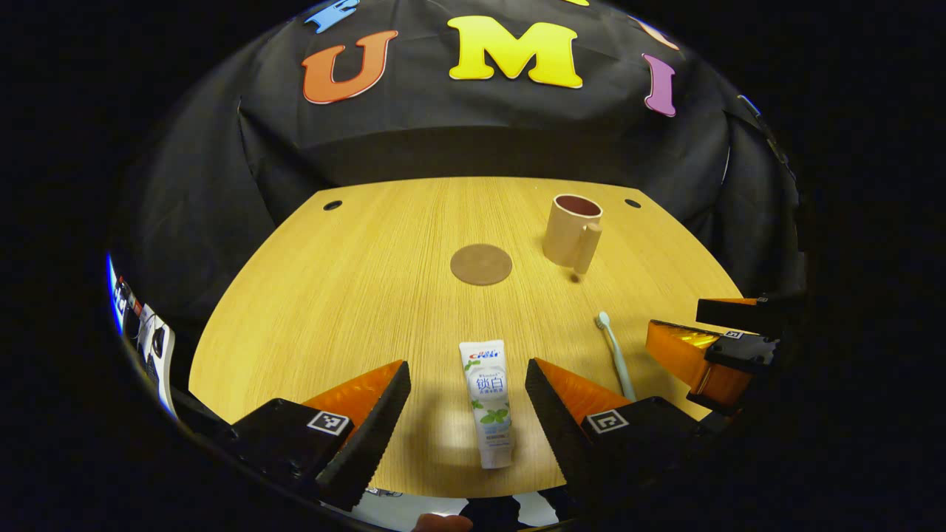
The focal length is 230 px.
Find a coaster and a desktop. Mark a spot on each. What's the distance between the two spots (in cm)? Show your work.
Coaster: pixel (481, 264), depth ≈ 31.4 cm
Desktop: pixel (355, 281), depth ≈ 28.4 cm
Difference across the image ≈ 17.1 cm
Depth difference = 31.4 − 28.4 = 3.0 cm
Straight-line distance = √(difference across the image² + depth difference²) = √(17.1² + 3.0²) = 17.4 cm
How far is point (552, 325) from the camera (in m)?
0.240
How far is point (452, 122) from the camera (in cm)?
48.3
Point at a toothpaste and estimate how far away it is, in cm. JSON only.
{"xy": [486, 403], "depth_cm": 15.8}
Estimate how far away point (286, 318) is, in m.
0.225
